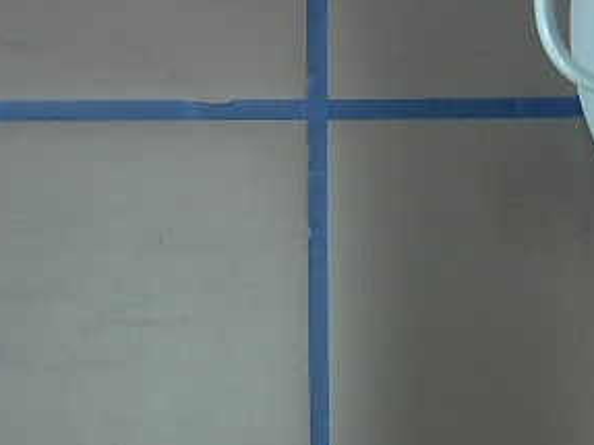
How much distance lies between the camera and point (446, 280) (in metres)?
0.475

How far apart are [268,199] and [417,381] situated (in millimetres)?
119

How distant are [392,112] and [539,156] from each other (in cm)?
7.5

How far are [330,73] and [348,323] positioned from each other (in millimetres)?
124

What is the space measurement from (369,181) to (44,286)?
17.1cm

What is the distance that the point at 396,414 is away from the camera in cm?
48.4

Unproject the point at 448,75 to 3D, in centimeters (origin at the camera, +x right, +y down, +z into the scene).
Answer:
(7.3, -7.1, 46.4)

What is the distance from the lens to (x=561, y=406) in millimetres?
478

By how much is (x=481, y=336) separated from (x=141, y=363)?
17.3 centimetres

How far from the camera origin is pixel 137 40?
47.2 centimetres

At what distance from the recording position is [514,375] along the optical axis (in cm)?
47.8

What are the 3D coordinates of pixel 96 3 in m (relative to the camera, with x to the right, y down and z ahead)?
(-0.096, -0.105, 0.471)

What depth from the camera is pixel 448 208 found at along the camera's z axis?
0.471 metres

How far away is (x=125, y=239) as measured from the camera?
0.483 metres

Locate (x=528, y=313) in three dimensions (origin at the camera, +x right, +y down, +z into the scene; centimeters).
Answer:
(11.6, 4.6, 47.4)

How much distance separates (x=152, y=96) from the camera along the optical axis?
474mm

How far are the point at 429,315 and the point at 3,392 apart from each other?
221 mm

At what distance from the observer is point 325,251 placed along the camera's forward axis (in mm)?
477
